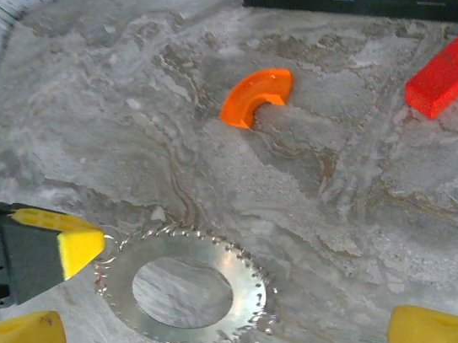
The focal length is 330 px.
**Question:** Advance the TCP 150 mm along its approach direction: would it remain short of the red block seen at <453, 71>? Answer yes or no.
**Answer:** Yes

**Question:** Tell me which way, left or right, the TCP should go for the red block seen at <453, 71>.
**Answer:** Right

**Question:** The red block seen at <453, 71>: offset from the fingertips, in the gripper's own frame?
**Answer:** Right 179 mm, up 55 mm, forward 203 mm

